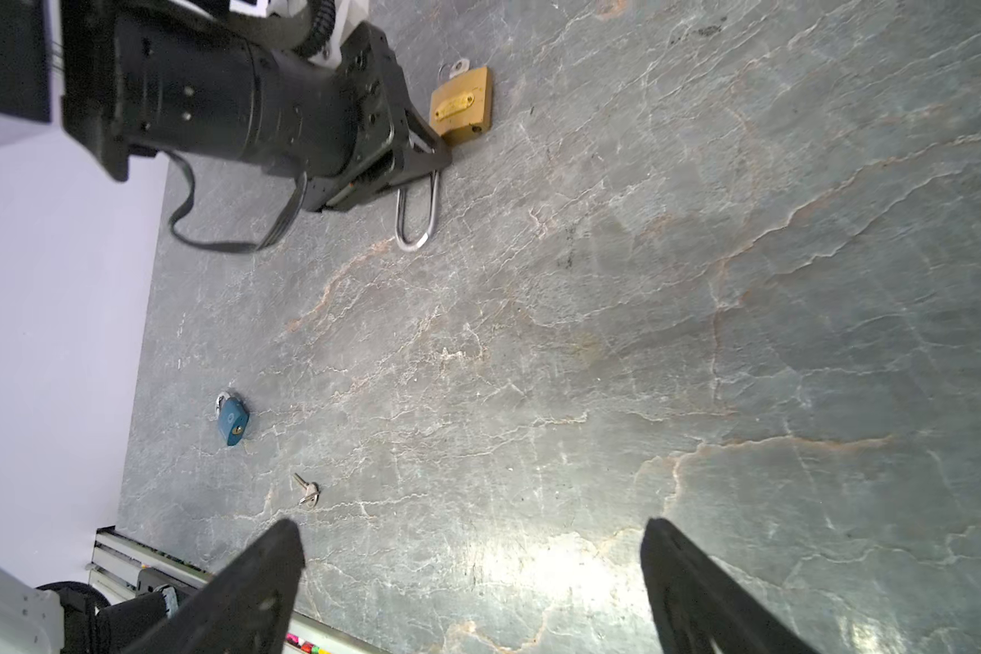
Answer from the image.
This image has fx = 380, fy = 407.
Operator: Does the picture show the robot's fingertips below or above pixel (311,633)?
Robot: above
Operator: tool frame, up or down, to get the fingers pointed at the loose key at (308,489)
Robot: down
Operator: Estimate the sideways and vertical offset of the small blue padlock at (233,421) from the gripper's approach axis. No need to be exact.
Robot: left: 25 centimetres / down: 19 centimetres
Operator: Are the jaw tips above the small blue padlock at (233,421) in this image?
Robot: no
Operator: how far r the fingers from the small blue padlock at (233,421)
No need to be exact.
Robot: 41 centimetres
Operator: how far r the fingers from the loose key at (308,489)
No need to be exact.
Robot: 30 centimetres
